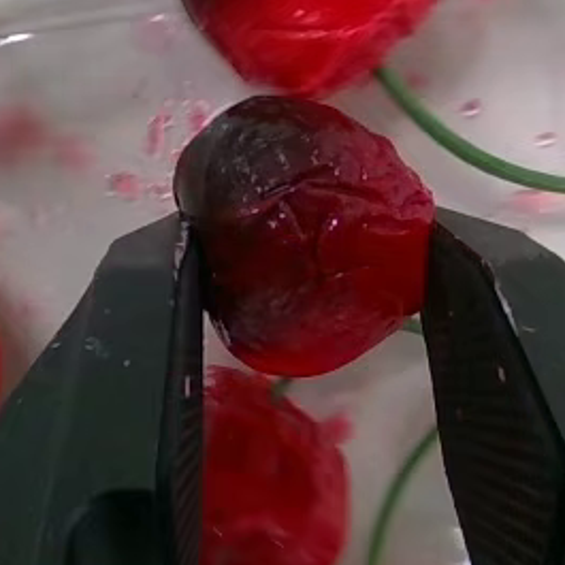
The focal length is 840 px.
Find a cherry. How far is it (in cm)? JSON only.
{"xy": [303, 233], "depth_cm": 8.5}
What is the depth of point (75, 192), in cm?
12.3
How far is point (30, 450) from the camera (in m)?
0.063
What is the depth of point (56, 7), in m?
0.121
